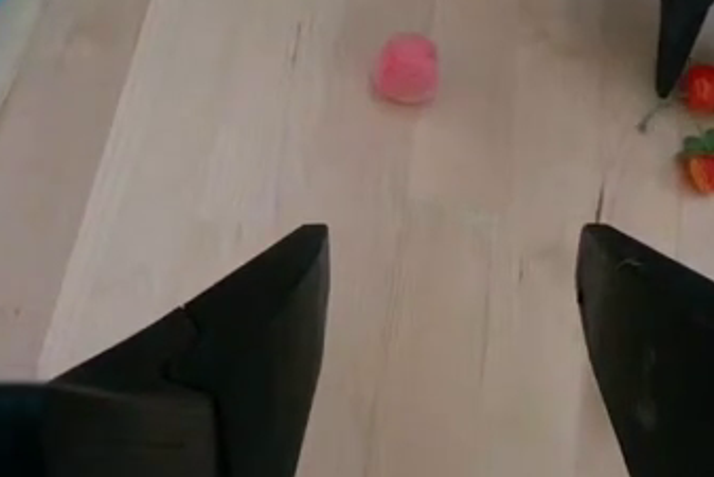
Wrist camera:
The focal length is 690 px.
Suppose the image is a map with north at the top. Is the red strawberry at (706, 153) north of the pink berry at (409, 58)?
no

If the photo is trimmed a little at a time from the bottom, which of the pink berry or the red strawberry at (706, 153) gets cut off first?
the red strawberry

Viewing this photo upside down, on which side of the pink berry does the red strawberry at (706, 153) appear: right or left?
left

Suppose the picture is spun 180°: on which side of the red strawberry at (706, 153) does the pink berry land, left or right?
right

